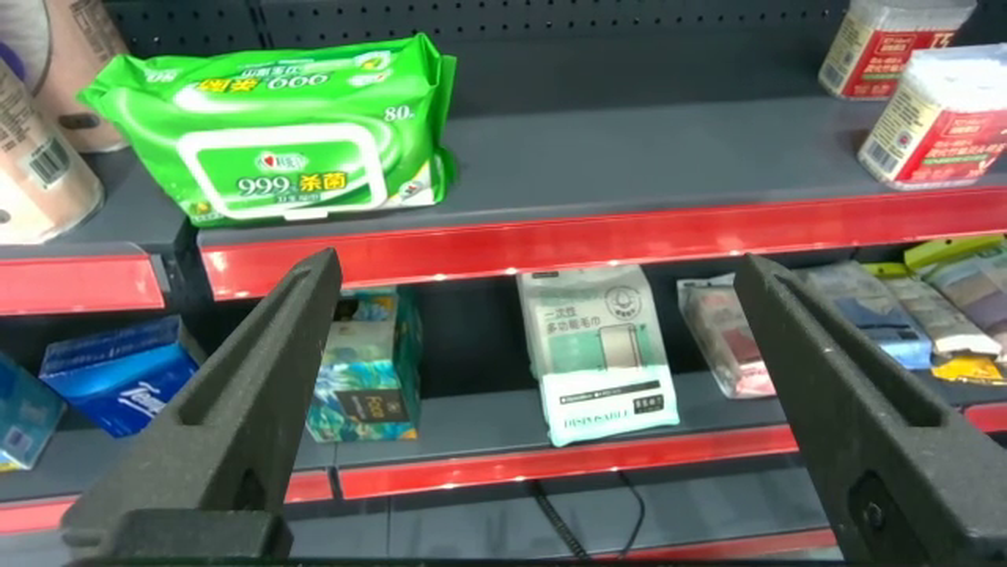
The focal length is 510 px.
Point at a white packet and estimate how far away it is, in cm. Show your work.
Location: (598, 355)
Opposite edges: (531, 362), (661, 337)
Apparent span = √((661 − 531)² + (362 − 337)²) = 132 px
True span ≈ 18.1 cm
Distance = focal length × true span / apparent span = 510 × 18.1 / 132 = 69.9 cm
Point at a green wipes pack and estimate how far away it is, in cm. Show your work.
Location: (284, 117)
Opposite edges: (131, 144), (445, 121)
Apparent span = √((445 − 131)² + (144 − 121)²) = 315 px
True span ≈ 19.1 cm
Distance = focal length × true span / apparent span = 510 × 19.1 / 315 = 30.9 cm
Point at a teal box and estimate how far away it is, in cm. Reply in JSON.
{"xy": [365, 370], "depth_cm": 56.5}
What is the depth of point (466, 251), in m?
0.373
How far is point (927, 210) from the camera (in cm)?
38.5
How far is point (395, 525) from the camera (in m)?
0.993
